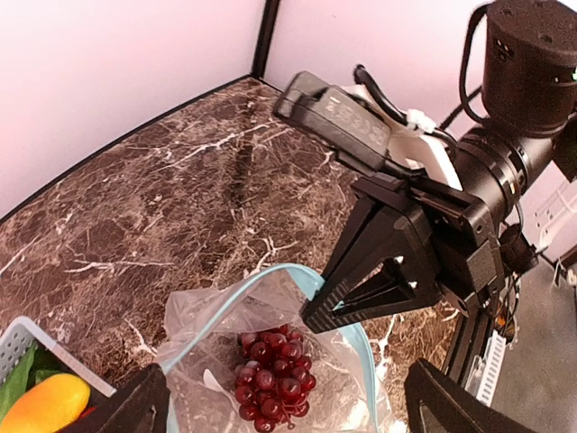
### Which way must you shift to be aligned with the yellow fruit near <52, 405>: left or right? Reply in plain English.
To bring the tool in line with the yellow fruit near <52, 405>, nudge it left.

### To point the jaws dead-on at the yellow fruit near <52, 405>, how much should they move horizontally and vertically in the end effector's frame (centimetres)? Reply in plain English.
The sideways and vertical offset from the gripper's axis to the yellow fruit near <52, 405> is 22 centimetres to the left and 16 centimetres down.

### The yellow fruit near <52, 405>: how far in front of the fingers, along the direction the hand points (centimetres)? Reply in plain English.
The axial distance from the jaws to the yellow fruit near <52, 405> is 5 centimetres.

